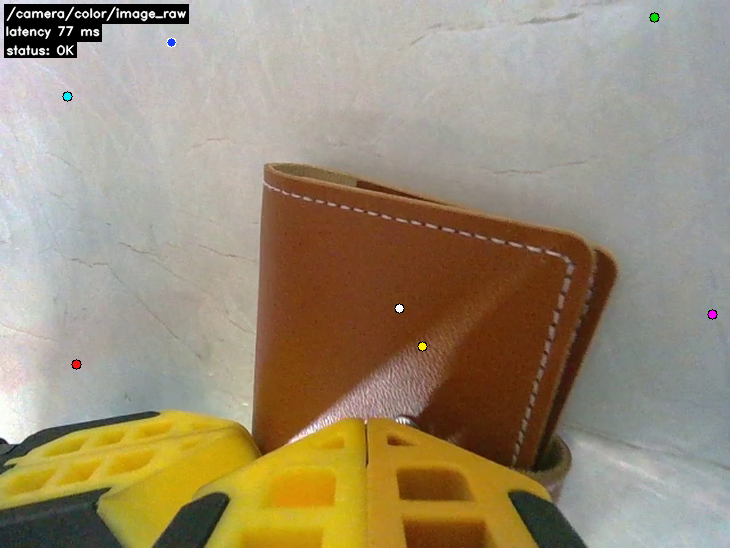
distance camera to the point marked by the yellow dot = 85 millimeters
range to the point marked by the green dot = 73 millimeters
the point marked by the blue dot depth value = 131 millimeters
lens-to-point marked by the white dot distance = 85 millimeters
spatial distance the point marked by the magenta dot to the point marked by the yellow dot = 51 millimeters
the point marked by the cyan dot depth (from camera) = 166 millimeters
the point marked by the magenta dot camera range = 78 millimeters
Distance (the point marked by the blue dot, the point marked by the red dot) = 161 millimeters
